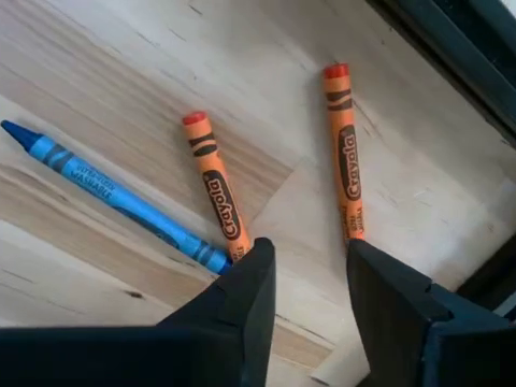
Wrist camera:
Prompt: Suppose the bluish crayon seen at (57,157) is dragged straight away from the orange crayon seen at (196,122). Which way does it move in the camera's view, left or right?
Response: left

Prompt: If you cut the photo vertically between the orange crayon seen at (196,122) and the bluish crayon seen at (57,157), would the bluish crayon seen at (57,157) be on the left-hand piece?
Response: yes

